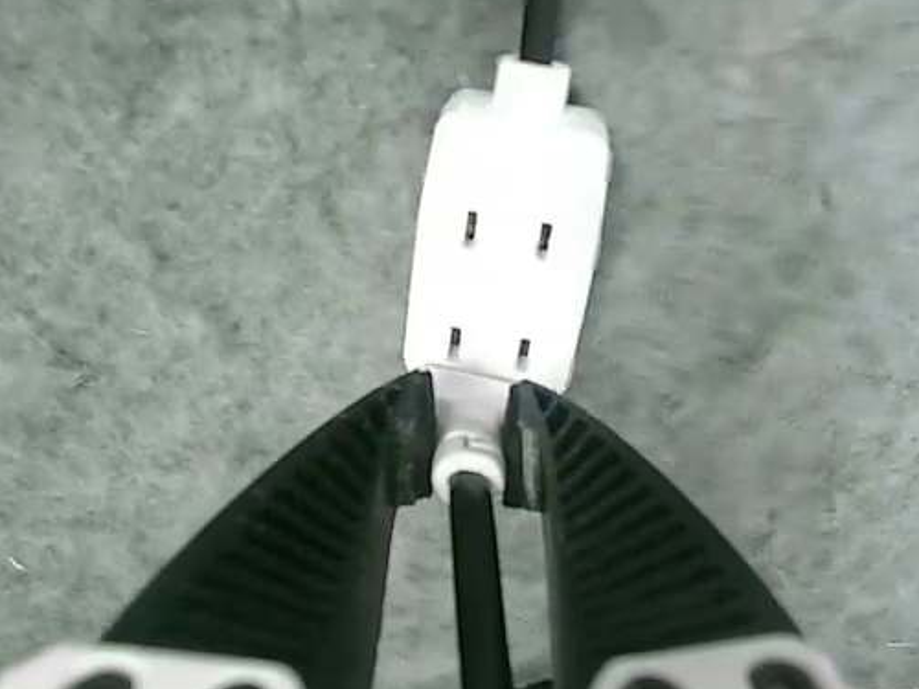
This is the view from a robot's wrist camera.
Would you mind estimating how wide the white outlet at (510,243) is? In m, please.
about 0.031 metres
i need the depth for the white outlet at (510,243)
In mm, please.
about 139 millimetres
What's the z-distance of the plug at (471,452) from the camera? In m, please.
about 0.117 metres
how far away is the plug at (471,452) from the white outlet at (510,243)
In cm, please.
about 3.8 centimetres
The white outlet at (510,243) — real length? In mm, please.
about 53 millimetres
